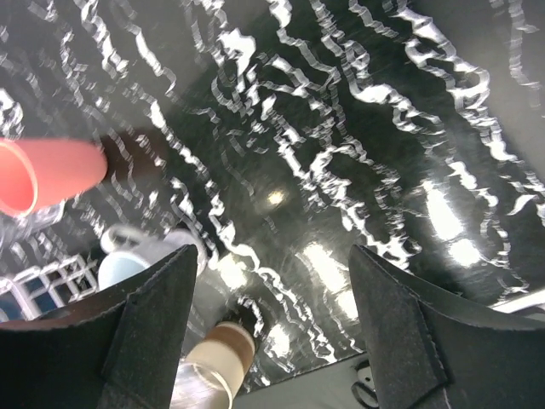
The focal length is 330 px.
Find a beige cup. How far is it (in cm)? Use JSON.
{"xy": [210, 375], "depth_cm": 38.5}
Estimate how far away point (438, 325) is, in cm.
6.8
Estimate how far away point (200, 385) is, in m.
0.395
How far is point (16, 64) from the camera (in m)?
0.429
